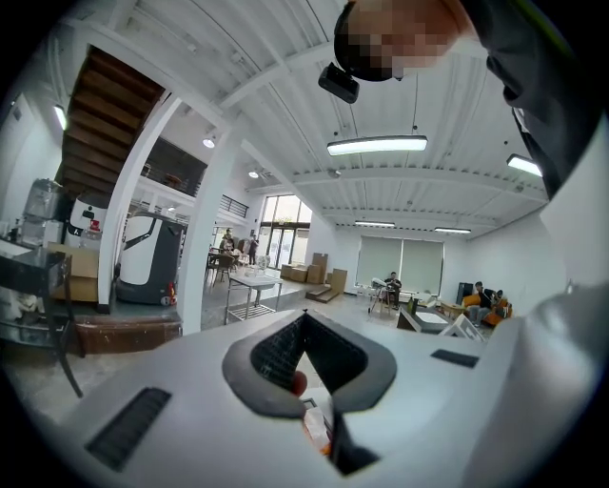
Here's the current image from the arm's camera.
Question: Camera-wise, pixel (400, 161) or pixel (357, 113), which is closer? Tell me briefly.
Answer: The closer one is pixel (357, 113).

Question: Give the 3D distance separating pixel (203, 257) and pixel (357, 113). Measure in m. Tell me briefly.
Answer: approx 2.37 metres

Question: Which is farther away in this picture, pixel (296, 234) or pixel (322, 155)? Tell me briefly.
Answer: Pixel (296, 234), I'd say.

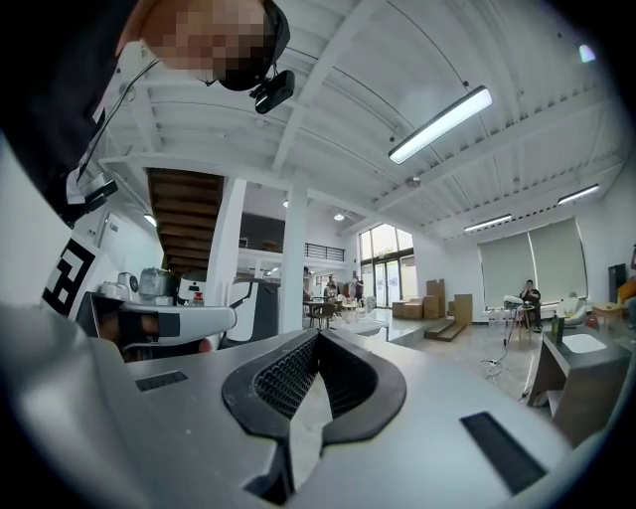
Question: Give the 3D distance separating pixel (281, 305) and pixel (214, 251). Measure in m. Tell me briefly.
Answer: approx 1.00 metres

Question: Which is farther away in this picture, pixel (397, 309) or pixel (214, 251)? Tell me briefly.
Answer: Pixel (397, 309), I'd say.

